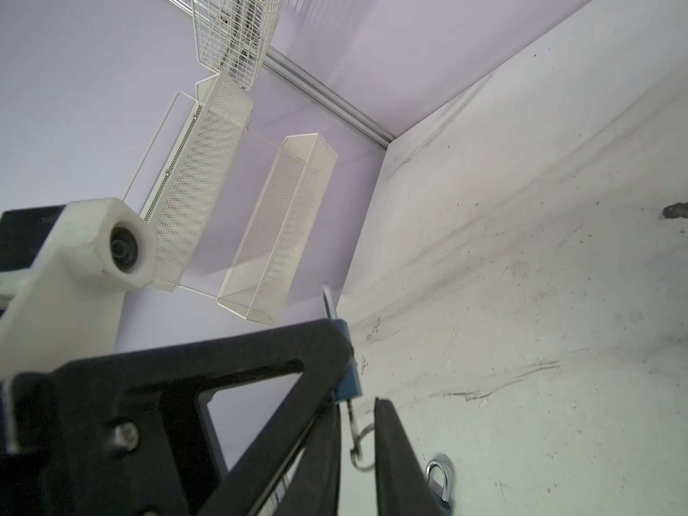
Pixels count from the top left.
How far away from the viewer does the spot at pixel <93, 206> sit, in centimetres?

12.1 cm

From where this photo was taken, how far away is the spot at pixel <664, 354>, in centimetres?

17.6 cm

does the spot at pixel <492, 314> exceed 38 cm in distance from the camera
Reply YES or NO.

NO

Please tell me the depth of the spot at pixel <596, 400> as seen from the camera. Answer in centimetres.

19.8 cm

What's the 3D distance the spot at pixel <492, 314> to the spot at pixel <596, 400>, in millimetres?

104 mm

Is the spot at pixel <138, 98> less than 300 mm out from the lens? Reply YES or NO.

NO

